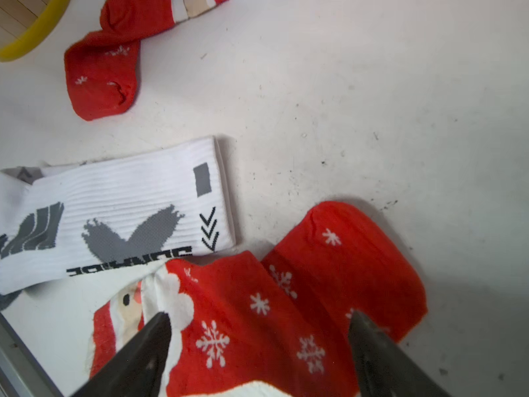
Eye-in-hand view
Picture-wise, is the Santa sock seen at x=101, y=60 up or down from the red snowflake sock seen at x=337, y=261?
up

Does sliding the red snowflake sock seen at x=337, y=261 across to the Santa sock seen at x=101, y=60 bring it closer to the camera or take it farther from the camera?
farther

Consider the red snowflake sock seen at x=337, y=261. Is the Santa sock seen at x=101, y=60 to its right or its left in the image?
left

